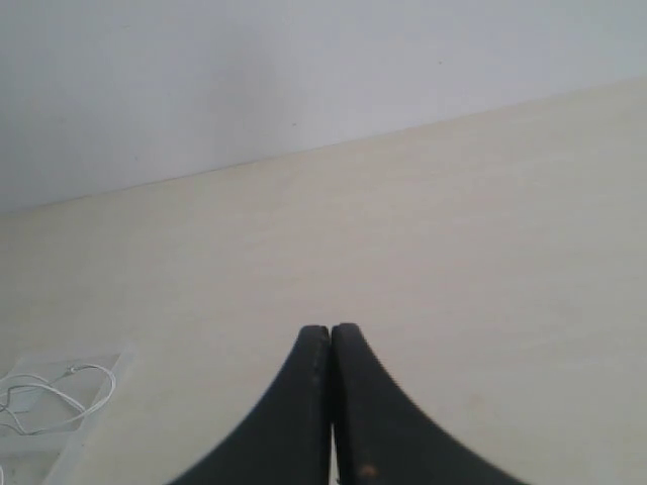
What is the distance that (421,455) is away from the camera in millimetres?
67

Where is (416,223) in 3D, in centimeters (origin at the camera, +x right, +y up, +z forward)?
(9.3, -0.1, 49.6)

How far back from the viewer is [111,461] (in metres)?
0.348

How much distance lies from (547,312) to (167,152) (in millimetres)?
576

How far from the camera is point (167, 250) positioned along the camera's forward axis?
0.579m

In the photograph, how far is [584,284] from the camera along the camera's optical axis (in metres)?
0.373

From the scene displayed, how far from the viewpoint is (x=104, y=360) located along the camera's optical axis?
44.1 centimetres

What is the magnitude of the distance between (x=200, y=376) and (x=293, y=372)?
1.075 feet

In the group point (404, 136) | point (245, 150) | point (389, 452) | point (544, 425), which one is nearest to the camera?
point (389, 452)

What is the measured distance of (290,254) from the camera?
1.661 feet

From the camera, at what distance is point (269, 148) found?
0.732m

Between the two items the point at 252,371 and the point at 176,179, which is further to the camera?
the point at 176,179

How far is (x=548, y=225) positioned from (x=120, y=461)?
386 mm

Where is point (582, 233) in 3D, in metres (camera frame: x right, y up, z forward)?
(0.218, -0.009, 0.421)

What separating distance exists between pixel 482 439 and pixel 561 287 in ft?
0.468

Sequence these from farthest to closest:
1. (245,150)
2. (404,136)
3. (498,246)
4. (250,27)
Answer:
(245,150) > (404,136) > (250,27) > (498,246)

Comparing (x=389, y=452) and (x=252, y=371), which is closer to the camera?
(x=389, y=452)

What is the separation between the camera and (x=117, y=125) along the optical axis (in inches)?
28.44

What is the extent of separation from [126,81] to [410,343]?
0.533 m

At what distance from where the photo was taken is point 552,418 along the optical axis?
293 millimetres

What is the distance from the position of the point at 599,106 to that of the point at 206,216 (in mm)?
498

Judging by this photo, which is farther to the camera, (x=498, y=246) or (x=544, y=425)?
(x=498, y=246)

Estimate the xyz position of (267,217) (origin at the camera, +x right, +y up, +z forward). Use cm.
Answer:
(-6.4, 0.6, 58.4)
